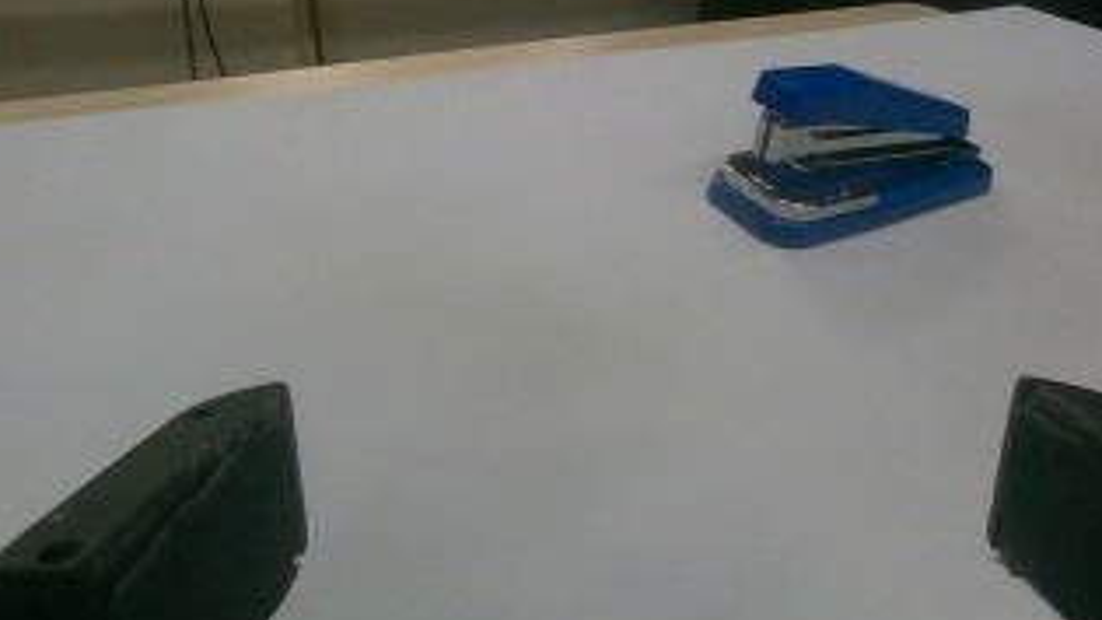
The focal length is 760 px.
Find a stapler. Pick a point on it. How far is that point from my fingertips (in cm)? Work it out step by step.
Where the fingertips would meet: at (635, 415), depth ~ 11.4 cm
Stapler: at (862, 159), depth ~ 31.4 cm
Forward = object depth - fingertip depth = 31.4 - 11.4 = 20.0 cm
Right of the fingertips ~ 11.1 cm
Down from the fingertips ~ -9.3 cm
Total distance = sqrt(forward**2 + right**2 + down**2) = sqrt(20.0**2 + 11.1**2 + (-9.3)**2) = 24.7 cm
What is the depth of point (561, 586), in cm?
17.9
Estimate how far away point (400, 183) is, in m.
0.327
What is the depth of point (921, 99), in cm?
31.8
